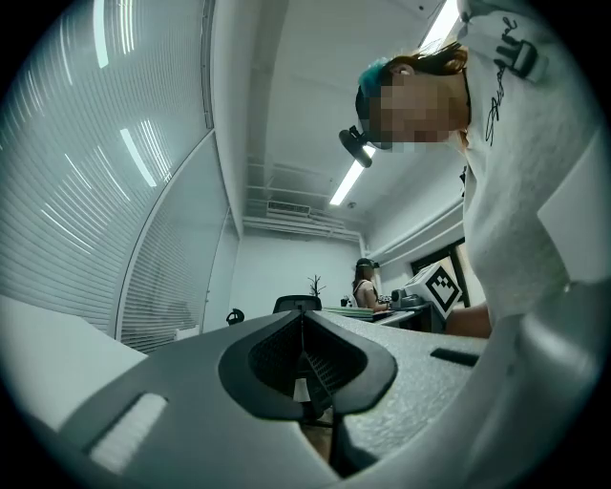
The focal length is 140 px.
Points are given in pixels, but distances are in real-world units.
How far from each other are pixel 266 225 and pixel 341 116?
2.445 m

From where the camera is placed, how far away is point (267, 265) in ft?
9.639

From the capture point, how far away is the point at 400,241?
2.277 m

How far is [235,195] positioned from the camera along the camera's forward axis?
6.808 ft

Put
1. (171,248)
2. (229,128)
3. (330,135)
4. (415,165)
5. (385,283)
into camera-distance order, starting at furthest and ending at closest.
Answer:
(385,283) → (415,165) → (330,135) → (229,128) → (171,248)

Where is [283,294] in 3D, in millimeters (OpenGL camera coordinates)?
(-419, -1079, -2743)

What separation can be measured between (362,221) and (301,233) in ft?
5.502

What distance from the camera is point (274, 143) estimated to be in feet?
6.930

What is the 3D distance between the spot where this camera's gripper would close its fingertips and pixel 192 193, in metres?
1.275

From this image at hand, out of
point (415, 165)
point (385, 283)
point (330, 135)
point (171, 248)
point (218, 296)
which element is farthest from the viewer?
point (385, 283)

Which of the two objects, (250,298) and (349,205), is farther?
(349,205)

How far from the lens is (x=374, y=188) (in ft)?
9.362

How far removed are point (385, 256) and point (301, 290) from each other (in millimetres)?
1929

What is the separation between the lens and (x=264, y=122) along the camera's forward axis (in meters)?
1.844

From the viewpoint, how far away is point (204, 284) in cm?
130.4

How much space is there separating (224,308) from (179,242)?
162.7 cm

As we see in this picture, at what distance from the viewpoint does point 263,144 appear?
7.109 ft

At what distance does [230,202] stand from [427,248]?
345.5cm

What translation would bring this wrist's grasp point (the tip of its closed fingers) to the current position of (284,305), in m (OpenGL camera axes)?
(-0.134, -0.353, -0.744)

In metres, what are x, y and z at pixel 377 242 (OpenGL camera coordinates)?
(1.769, -0.042, -3.259)

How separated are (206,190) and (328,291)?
286.1cm

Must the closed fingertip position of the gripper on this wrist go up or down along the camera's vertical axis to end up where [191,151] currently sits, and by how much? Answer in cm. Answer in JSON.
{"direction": "up", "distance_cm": 68.5}

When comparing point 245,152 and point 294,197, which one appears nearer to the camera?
point 245,152

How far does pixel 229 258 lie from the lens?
2237 millimetres

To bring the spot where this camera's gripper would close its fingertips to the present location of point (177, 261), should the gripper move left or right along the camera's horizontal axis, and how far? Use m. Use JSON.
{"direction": "left", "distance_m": 0.907}

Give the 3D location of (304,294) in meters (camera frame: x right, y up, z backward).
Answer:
(-0.003, -1.120, -2.862)

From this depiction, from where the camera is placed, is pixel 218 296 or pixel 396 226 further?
pixel 396 226
